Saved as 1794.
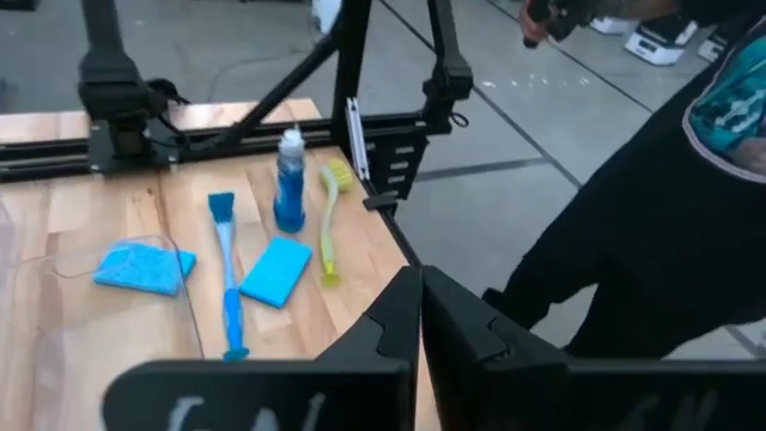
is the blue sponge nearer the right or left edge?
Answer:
left
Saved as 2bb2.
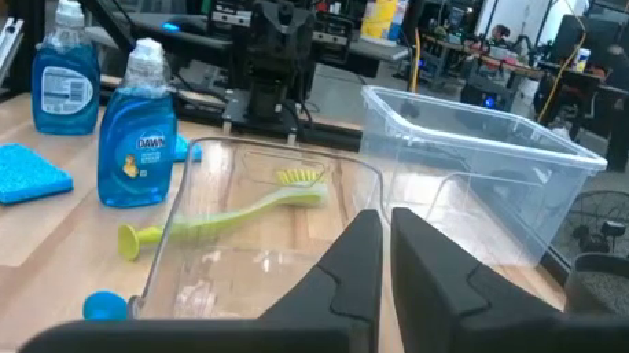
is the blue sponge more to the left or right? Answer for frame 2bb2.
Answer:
left
